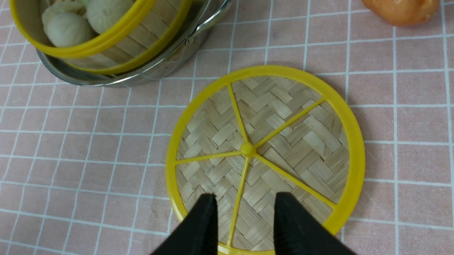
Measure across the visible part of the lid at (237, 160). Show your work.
Actual size ≈ 22.4 cm
Edges: (166, 160), (365, 160)
Size in the image = 365 - 166 = 199 px
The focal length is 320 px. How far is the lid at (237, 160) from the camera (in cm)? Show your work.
Distance = focal length × actual size / size in the image = 320 × 22.4 / 199 = 36.0 cm
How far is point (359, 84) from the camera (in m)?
0.35
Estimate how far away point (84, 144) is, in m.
0.46
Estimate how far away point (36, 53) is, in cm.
54.4
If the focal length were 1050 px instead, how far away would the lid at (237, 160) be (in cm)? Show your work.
Distance = focal length × actual size / size in the image = 1050 × 22.4 / 199 = 118.2 cm
